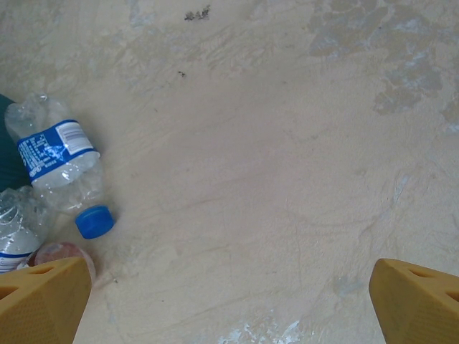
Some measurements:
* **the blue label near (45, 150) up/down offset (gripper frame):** down by 1.2 inches
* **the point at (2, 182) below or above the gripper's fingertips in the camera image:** above
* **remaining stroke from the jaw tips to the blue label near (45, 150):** 6.9 inches
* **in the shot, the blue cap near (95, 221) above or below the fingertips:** above
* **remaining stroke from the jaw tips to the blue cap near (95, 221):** 5.4 inches
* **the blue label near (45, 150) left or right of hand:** left
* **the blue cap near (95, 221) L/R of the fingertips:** left
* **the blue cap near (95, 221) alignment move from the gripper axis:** left by 4.9 inches, then down by 3.3 inches
